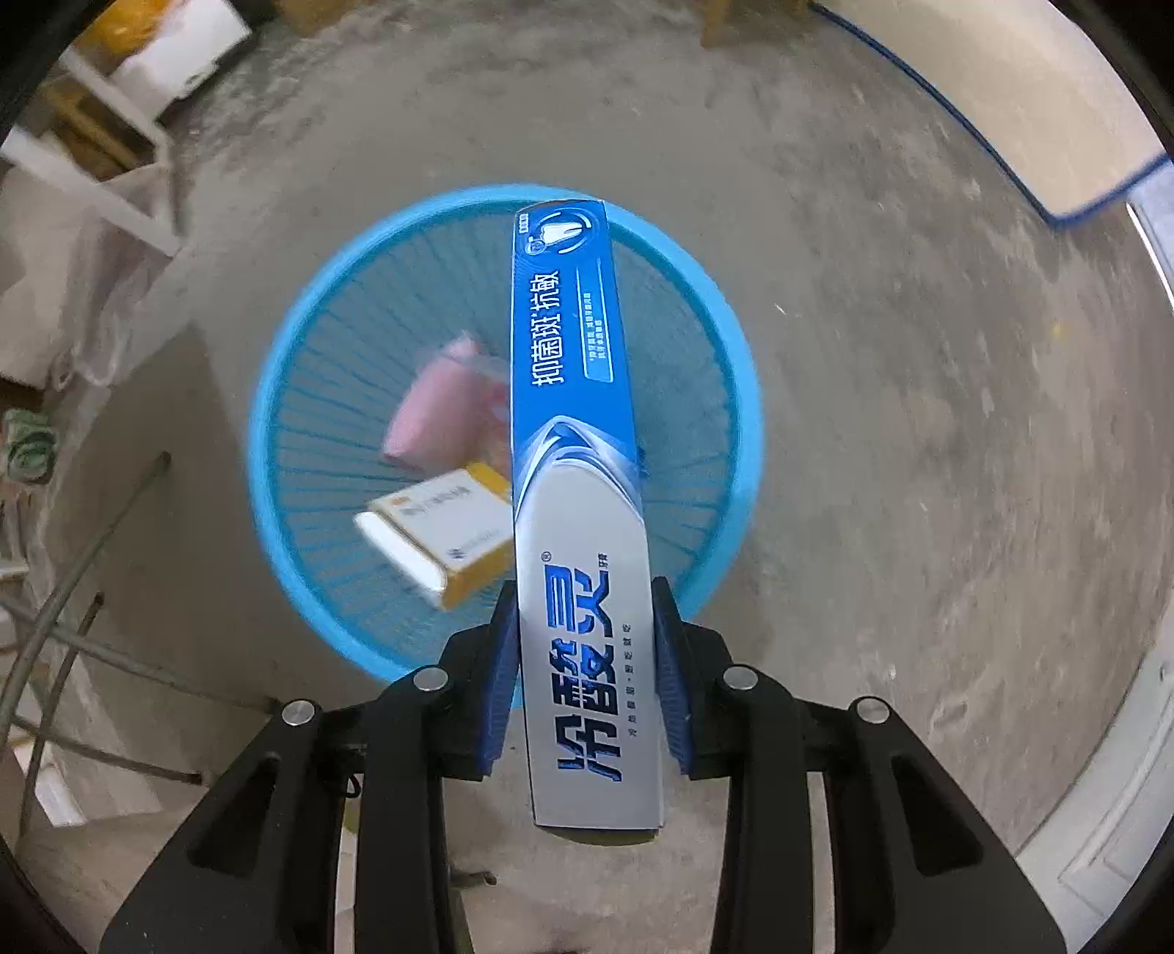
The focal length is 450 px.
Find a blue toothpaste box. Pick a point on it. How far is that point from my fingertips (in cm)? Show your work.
Where the fingertips would meet: pixel (584, 609), depth ≈ 12.9 cm
Blue toothpaste box: pixel (580, 544), depth ≈ 10.7 cm
Forward = object depth - fingertip depth = 10.7 - 12.9 = -2.2 cm
Right of the fingertips ≈ -0.1 cm
Down from the fingertips ≈ -2.2 cm
Total distance = sqrt(forward^2 + right^2 + down^2) = sqrt((-2.2)^2 + (-0.1)^2 + (-2.2)^2) = 3.1 cm
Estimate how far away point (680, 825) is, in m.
0.36
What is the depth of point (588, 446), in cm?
11.5
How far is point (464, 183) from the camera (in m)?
0.41
